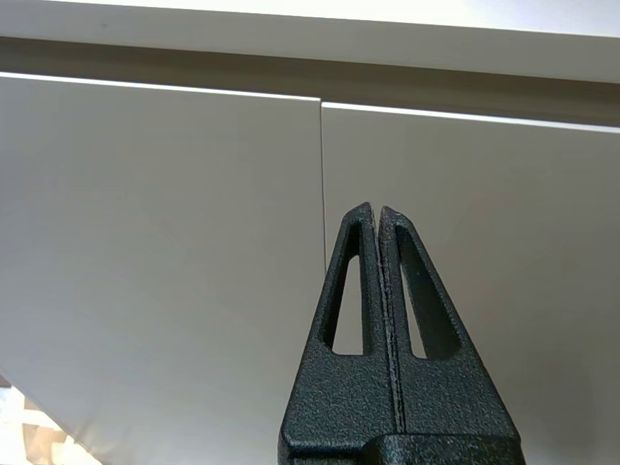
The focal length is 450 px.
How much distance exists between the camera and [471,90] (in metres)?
0.25

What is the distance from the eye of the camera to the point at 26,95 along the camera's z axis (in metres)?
0.30

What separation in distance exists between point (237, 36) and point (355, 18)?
64 millimetres

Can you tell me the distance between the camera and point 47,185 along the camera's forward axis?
361mm

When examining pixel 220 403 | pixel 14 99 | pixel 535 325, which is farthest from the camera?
pixel 220 403

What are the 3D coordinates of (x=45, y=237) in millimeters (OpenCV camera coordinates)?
(-233, 5, 412)

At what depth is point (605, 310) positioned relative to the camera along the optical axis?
34.2cm

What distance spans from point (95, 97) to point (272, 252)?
0.16 m

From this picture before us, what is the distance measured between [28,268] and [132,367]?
0.19 meters

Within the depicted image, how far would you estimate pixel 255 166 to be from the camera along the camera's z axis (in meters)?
0.31

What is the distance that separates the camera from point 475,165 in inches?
10.68

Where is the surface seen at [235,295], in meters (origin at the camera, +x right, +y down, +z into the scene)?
(-0.068, 0.058, 0.423)

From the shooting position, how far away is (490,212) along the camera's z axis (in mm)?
294

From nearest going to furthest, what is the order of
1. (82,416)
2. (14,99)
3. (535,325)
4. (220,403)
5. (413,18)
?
1. (413,18)
2. (14,99)
3. (535,325)
4. (220,403)
5. (82,416)

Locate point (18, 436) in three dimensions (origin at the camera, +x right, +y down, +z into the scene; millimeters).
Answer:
(-537, 377, 861)

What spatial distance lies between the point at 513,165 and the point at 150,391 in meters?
0.56

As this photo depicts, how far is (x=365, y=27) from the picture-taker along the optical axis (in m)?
0.23

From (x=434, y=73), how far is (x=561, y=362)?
313 mm

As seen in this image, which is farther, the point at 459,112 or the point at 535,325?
the point at 535,325

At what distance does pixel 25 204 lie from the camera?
0.38 metres

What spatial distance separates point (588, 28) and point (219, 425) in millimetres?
669

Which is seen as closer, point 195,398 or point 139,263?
point 139,263
